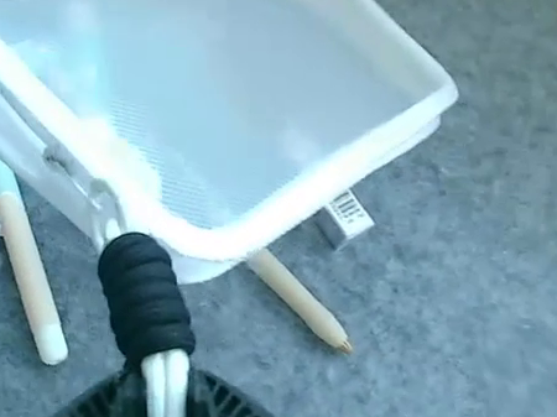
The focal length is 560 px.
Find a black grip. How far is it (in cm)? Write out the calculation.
Location: (145, 301)
Endpoints: (126, 233), (158, 352)
Apparent size = √((158 - 126)² + (352 - 233)²) = 123 px
True size ≈ 3.0 cm
Depth = focal length × true size / apparent size = 560 × 3.0 / 123 = 13.7 cm
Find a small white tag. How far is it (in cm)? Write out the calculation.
Location: (341, 213)
Endpoints: (323, 232), (362, 206)
Apparent size = √((362 - 323)² + (232 - 206)²) = 47 px
True size ≈ 2.1 cm
Depth = focal length × true size / apparent size = 560 × 2.1 / 47 = 25.0 cm
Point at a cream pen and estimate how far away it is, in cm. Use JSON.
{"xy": [26, 266], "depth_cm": 23.8}
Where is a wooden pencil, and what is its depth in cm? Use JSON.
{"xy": [298, 301], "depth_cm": 24.5}
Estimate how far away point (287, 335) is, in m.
0.25
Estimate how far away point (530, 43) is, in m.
0.31
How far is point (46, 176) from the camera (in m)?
0.17
